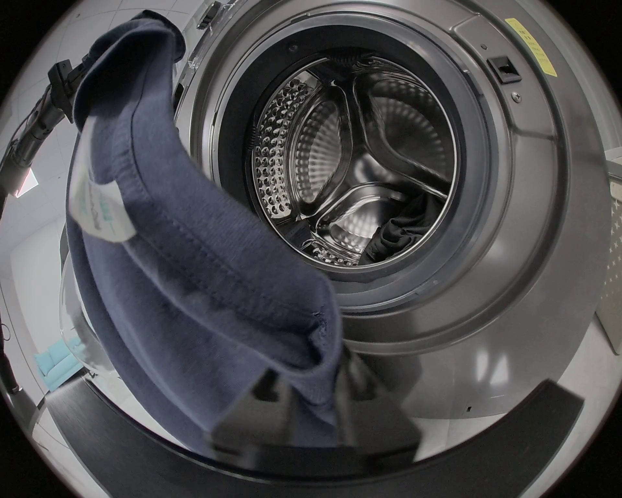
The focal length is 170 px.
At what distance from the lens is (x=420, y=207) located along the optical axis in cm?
24.2

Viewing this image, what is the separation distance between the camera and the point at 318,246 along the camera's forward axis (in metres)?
0.503

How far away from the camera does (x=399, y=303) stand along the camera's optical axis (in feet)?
0.483

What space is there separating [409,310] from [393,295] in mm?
24

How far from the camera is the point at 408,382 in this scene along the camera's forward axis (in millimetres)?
172

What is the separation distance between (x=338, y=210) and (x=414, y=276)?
1.185 ft

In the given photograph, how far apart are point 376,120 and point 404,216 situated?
0.794 ft

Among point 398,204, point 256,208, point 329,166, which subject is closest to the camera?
point 256,208

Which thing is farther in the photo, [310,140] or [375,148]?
[310,140]

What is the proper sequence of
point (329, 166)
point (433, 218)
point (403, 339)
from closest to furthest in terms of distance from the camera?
point (403, 339), point (433, 218), point (329, 166)

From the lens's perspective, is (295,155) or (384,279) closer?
(384,279)

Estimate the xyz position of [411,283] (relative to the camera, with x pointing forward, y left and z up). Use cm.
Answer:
(13.5, -9.0, -3.2)

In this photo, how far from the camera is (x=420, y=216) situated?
22.0 centimetres

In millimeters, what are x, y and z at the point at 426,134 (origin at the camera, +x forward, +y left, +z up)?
(288, -264, 258)

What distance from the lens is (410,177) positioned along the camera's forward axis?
1.065 feet

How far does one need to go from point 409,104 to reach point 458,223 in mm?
380

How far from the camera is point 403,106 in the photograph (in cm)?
28.8

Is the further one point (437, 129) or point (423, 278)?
point (437, 129)

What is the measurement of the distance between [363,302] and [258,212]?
23.1cm

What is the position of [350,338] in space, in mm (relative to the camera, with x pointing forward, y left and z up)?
(207, -53, -122)

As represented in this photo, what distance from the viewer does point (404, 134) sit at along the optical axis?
313mm

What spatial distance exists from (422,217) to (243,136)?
0.974 ft

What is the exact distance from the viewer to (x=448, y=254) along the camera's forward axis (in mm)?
109
